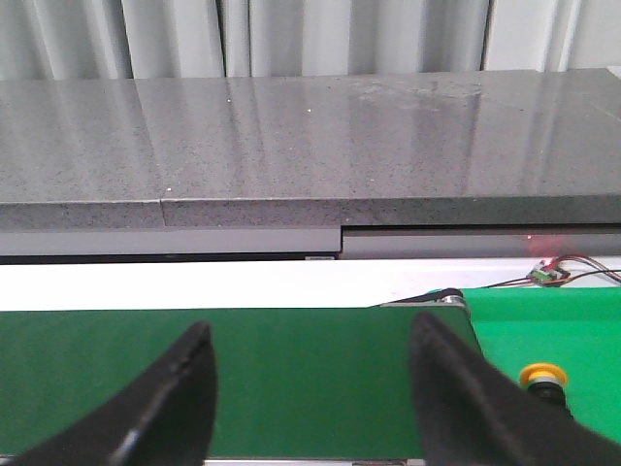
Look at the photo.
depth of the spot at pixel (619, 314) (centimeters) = 49.9
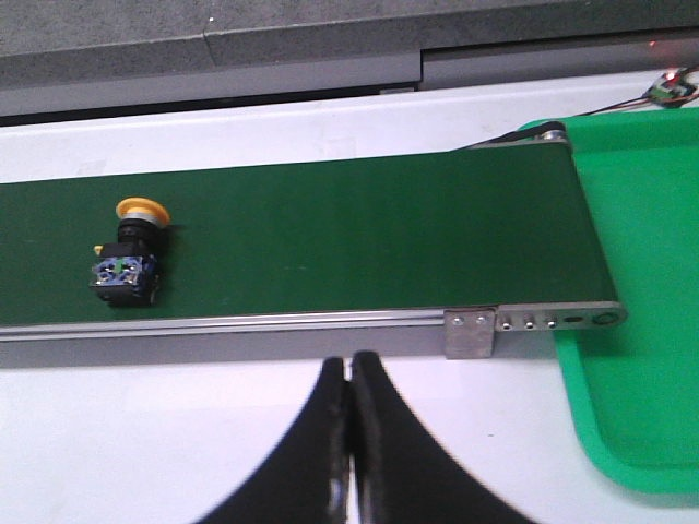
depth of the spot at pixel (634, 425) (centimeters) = 35.4
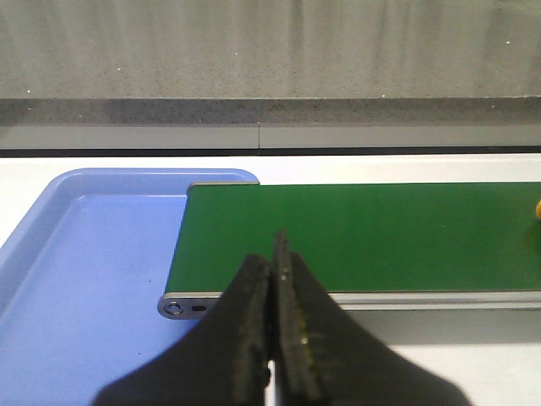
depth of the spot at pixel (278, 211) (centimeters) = 41.9
